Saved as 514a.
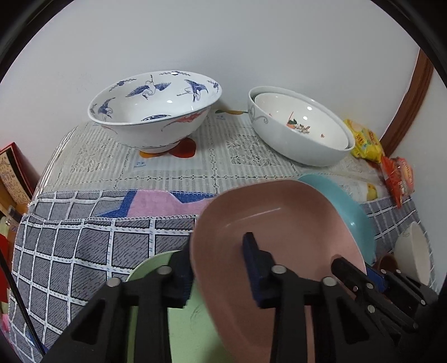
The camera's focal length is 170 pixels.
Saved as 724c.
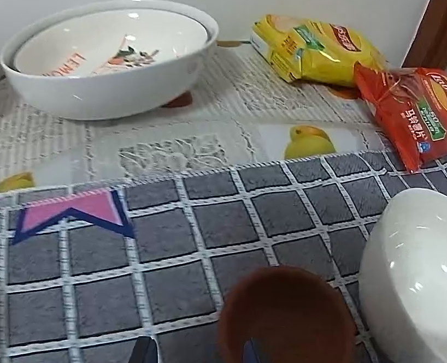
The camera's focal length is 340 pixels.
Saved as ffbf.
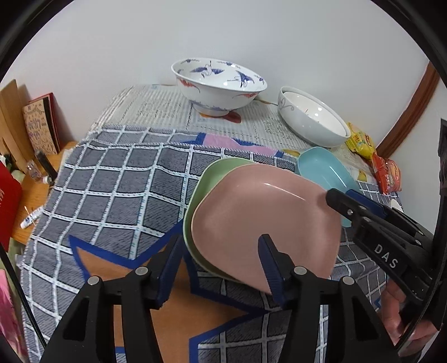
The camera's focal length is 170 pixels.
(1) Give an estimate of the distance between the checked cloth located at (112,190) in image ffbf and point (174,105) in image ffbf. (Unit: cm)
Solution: It comes to 21.6 cm.
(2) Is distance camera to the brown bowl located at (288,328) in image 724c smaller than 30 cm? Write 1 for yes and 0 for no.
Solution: 1
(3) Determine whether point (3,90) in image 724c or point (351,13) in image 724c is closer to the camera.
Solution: point (3,90) in image 724c
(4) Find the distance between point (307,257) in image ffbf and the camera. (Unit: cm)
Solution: Point (307,257) in image ffbf sits about 13.9 cm away.
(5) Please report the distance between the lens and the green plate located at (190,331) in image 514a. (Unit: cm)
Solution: It's about 10.8 cm away.
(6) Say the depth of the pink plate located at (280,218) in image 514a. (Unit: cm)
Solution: Estimated at 14.3 cm.
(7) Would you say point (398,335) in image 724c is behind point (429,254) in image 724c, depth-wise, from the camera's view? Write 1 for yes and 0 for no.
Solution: 0
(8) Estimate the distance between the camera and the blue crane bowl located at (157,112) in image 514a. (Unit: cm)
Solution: 25.4 cm, roughly.
